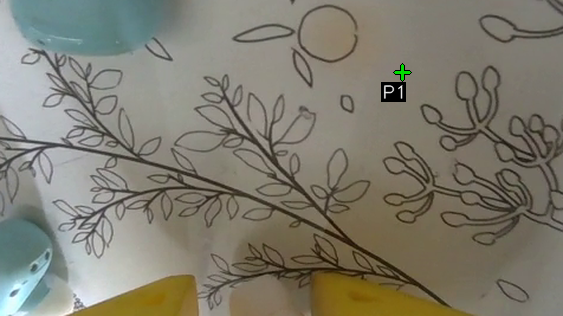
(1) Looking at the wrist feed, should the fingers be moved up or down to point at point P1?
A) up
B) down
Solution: A
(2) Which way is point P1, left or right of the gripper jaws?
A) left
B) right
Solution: B
